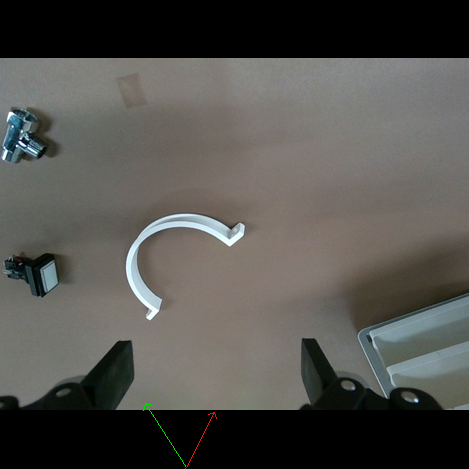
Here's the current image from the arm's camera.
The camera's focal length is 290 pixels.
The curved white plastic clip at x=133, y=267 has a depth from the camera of 381mm.
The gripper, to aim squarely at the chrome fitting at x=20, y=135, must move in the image up.
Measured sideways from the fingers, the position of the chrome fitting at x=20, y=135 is 218mm left.
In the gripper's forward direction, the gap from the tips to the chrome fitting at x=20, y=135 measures 146mm.
